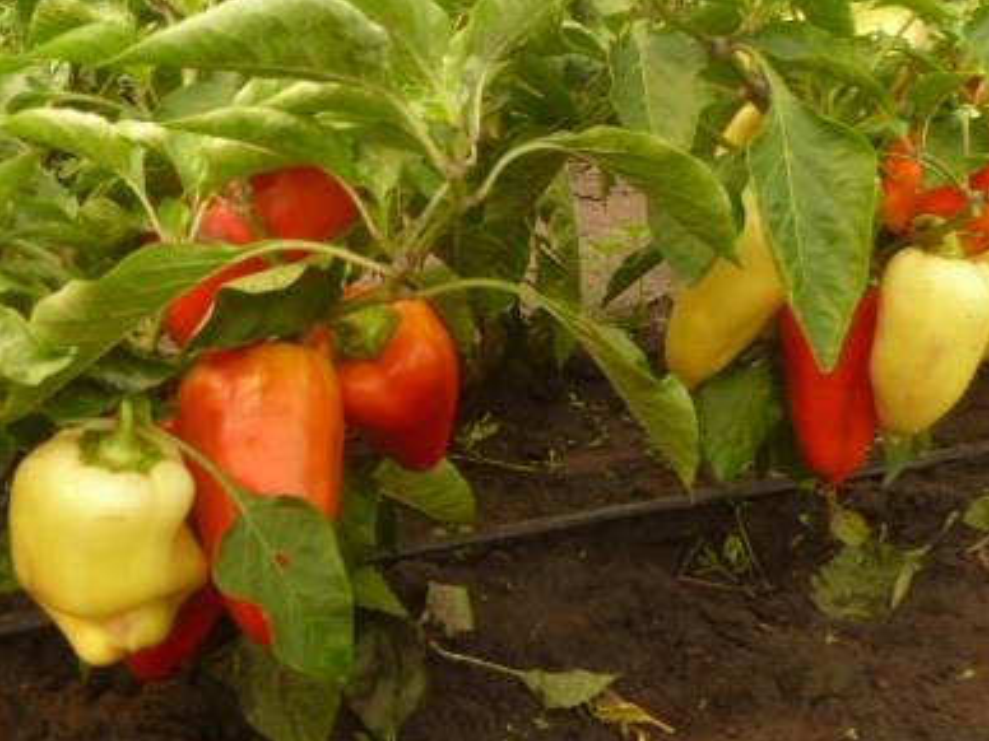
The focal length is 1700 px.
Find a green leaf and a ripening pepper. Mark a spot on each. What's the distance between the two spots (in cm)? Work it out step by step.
Green leaf: pixel (816, 215), depth ≈ 67.3 cm
Ripening pepper: pixel (261, 439), depth ≈ 66.8 cm
Difference across the image ≈ 23.6 cm
Depth difference = 67.3 − 66.8 = 0.5 cm
Distance = √(difference across the image² + depth difference²) = √(23.6² + 0.5²) = 23.6 cm
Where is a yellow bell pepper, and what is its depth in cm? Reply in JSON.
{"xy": [105, 536], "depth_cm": 64.0}
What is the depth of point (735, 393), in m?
0.871
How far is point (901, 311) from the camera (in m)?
0.768
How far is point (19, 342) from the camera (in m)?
0.611
